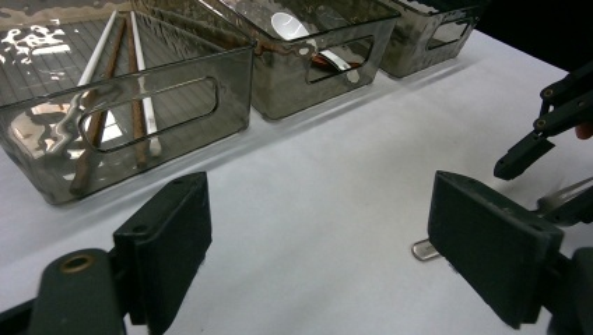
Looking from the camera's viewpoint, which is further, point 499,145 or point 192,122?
point 499,145

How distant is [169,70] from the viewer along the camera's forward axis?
0.175 m

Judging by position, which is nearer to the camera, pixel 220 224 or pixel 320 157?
pixel 220 224

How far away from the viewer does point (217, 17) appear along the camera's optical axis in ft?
0.811

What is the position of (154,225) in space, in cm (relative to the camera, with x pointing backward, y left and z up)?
(-6.7, 3.1, -1.3)

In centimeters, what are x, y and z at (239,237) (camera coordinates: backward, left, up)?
(-19.3, 3.6, -4.5)

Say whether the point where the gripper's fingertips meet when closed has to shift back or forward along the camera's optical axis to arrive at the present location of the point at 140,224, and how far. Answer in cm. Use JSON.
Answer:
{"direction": "back", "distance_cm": 4.6}

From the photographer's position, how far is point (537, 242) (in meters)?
0.062

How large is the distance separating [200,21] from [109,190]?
0.546 feet

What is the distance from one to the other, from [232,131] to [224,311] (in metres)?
0.138

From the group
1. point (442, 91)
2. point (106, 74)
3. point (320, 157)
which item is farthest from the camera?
point (442, 91)

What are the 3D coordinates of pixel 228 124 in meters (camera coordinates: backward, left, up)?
(-0.240, 0.054, 0.034)

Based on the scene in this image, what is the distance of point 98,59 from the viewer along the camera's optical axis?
0.288m

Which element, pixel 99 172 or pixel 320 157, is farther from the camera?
pixel 320 157

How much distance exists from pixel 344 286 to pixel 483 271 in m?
0.116

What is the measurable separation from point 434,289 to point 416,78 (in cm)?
26.6

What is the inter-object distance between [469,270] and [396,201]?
154mm

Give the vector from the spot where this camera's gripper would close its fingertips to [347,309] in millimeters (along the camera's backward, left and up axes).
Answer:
(-60, -20, -74)

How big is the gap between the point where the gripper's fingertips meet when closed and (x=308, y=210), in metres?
0.104

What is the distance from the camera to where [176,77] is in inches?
7.14

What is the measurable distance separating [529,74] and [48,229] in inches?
22.41

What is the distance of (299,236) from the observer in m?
0.200

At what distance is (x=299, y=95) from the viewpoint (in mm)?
268

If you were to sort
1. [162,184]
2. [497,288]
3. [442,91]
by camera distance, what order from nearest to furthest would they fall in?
[497,288], [162,184], [442,91]

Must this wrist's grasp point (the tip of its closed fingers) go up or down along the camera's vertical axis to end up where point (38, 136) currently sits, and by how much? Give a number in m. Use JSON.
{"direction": "up", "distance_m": 0.023}

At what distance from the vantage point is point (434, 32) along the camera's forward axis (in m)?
0.335

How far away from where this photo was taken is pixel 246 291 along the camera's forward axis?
171 mm
